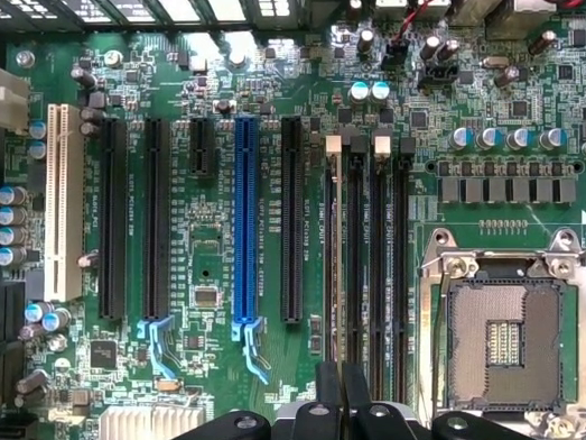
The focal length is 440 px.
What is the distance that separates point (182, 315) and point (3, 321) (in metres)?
0.076

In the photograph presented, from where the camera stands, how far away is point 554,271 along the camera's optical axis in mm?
192

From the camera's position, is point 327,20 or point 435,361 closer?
point 435,361

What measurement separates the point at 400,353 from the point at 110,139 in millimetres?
162

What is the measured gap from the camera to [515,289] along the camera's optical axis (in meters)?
0.195

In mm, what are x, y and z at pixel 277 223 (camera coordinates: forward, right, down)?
(202, -7, 2)

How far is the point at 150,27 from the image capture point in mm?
201

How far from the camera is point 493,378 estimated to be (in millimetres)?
196

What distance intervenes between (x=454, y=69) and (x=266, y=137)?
0.089 meters

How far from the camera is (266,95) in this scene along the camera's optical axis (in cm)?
20.2

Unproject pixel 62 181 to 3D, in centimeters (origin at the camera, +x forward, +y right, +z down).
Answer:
(19.2, -10.0, -1.7)

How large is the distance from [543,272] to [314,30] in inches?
5.96

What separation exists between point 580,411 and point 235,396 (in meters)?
0.155

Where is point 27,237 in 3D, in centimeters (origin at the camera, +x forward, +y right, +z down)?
(20.6, -12.3, 0.8)

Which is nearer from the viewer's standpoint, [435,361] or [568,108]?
[435,361]

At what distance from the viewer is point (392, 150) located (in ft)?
0.648

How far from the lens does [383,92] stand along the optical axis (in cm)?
19.1

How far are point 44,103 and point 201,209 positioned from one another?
0.293 ft

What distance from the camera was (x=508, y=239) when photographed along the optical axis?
0.644 feet

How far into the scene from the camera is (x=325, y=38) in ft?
0.659
